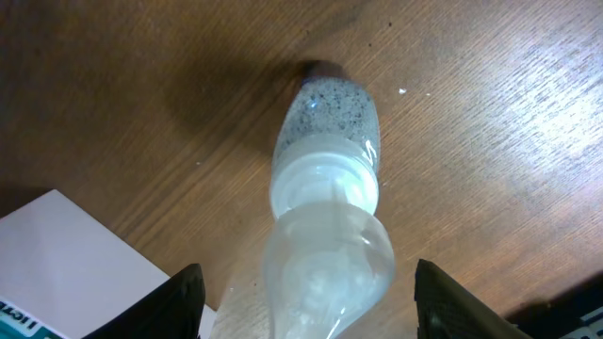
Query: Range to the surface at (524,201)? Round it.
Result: 25cm.
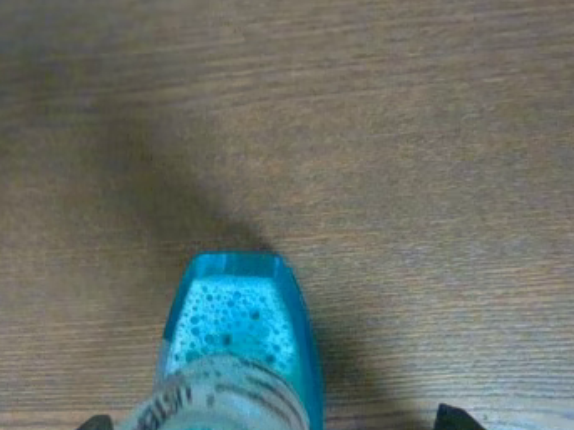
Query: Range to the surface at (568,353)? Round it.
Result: 25cm.
